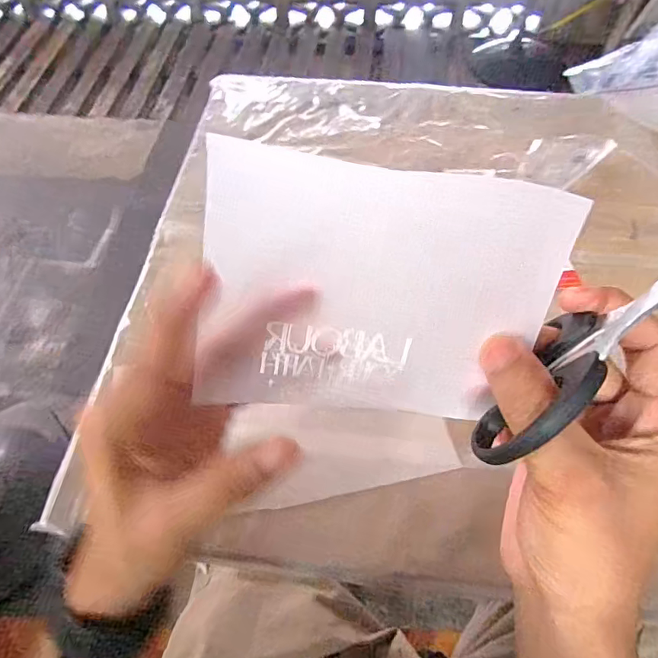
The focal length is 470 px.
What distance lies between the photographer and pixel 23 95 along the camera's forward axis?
6.683ft

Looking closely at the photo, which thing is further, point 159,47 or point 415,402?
point 159,47

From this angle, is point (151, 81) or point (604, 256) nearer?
point (604, 256)

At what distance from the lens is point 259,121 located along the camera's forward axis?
56.5 centimetres

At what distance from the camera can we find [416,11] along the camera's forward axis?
2.256m

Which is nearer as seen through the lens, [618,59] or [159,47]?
[618,59]

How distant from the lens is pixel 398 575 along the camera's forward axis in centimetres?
30.7

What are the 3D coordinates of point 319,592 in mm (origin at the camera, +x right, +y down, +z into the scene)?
(-10, 278, 500)

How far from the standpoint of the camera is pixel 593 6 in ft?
6.197

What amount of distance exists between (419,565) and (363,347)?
0.183 metres

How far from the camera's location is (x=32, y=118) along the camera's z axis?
2.000 m

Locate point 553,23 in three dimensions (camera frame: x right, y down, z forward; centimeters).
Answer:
(95.8, -130.6, 202.5)

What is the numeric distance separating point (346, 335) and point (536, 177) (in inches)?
15.90

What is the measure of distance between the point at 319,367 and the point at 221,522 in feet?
0.571

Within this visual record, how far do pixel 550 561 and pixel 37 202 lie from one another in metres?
2.007

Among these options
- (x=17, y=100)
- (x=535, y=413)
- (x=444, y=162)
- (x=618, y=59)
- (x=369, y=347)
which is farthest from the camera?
(x=17, y=100)

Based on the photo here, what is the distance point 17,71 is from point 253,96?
2296 mm

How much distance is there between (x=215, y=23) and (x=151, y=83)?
454 mm

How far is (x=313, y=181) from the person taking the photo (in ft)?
0.598

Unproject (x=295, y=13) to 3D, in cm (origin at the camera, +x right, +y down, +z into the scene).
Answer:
(-15.8, -150.8, 226.4)

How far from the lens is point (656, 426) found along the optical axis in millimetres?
185

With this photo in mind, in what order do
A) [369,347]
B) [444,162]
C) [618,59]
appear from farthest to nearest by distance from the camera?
[618,59]
[444,162]
[369,347]

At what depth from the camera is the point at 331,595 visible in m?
0.500
